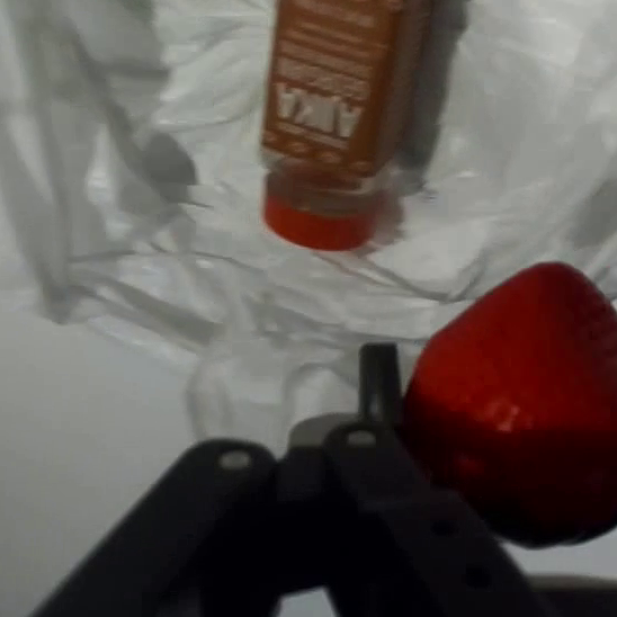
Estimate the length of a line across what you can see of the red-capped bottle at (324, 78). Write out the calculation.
Actual size: about 5.2 cm
Edge pixels: (269, 65), (413, 101)
Apparent size = sqrt((413 - 269)^2 + (101 - 65)^2) = 148 px
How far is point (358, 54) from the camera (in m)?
0.26
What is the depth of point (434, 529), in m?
0.10
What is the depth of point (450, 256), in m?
0.32
